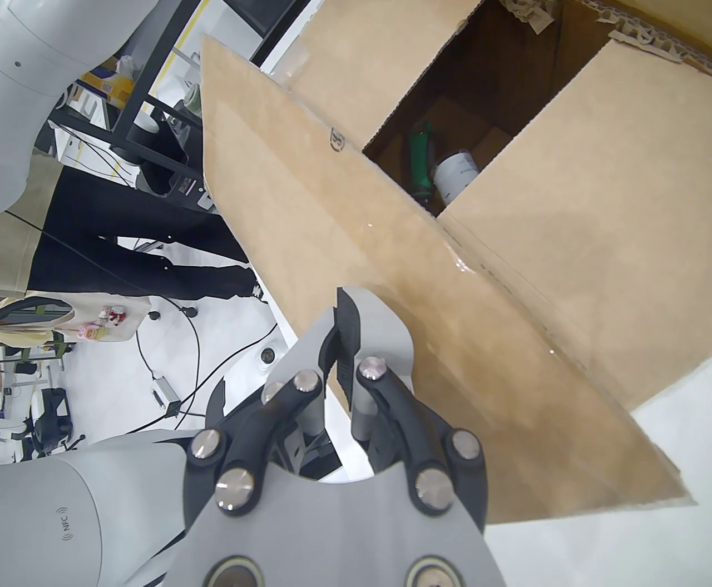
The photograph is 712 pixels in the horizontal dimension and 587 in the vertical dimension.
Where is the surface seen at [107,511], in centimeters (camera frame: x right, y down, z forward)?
(-32.1, 28.4, 31.6)

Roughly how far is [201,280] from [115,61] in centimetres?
62.5

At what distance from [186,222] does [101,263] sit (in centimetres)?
25.3

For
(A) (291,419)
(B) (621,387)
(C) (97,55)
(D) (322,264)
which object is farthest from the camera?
(C) (97,55)

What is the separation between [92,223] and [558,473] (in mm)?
924

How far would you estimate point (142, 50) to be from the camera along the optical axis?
49.1 cm

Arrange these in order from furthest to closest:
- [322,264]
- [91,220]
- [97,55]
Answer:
[91,220], [97,55], [322,264]

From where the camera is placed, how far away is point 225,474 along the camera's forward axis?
5.6 cm

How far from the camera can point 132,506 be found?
344mm

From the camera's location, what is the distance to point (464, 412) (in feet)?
0.376

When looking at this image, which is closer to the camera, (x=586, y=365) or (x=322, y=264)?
(x=586, y=365)

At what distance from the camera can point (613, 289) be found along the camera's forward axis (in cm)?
10.5

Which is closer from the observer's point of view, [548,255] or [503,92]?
[548,255]

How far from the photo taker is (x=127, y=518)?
0.331 meters

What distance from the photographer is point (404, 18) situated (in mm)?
148

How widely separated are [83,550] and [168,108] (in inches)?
39.54

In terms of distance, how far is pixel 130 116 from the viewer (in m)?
0.491

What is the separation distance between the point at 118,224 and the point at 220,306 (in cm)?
61.0

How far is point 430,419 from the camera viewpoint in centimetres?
7.3

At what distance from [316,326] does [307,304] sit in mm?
65

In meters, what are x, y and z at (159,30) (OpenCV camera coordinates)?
(-0.375, -0.517, 0.454)

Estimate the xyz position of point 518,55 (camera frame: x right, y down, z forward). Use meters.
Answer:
(0.108, -0.156, 0.156)

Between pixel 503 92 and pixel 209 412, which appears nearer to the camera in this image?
pixel 503 92
